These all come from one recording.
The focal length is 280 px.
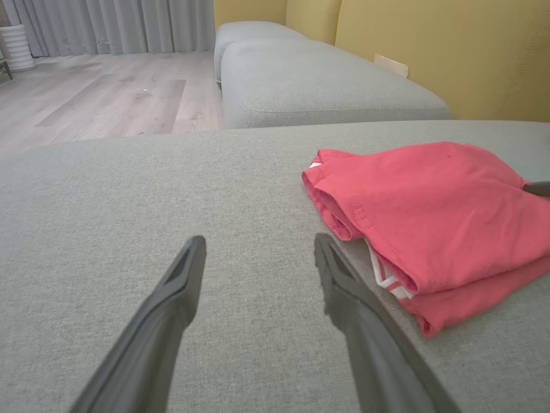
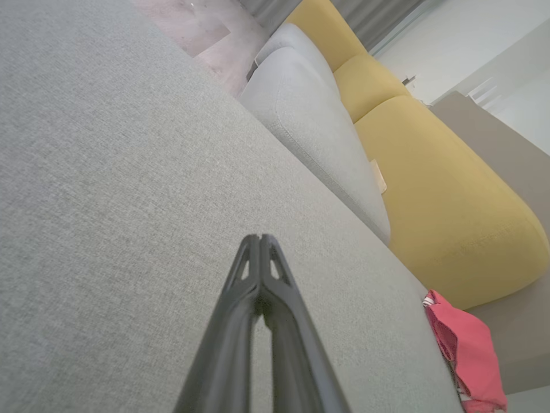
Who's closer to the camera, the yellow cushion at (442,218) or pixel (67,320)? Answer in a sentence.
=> The nearer to the camera, of the yellow cushion at (442,218) and pixel (67,320), is pixel (67,320).
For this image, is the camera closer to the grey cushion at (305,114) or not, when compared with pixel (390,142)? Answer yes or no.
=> yes
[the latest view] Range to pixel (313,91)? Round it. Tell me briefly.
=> The picture puts pixel (313,91) at a depth of 102 cm.
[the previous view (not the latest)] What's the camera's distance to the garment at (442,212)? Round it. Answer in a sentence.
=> The z-distance from the camera to the garment at (442,212) is 22 cm.
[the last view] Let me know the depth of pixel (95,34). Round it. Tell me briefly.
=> Judging by eye, pixel (95,34) is 25 cm from the camera.
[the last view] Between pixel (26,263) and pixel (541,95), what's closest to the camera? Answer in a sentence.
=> Between pixel (26,263) and pixel (541,95), the one more in the foreground is pixel (26,263).
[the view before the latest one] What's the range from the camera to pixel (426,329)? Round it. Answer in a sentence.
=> From where the picture was taken, pixel (426,329) is about 18 cm away.
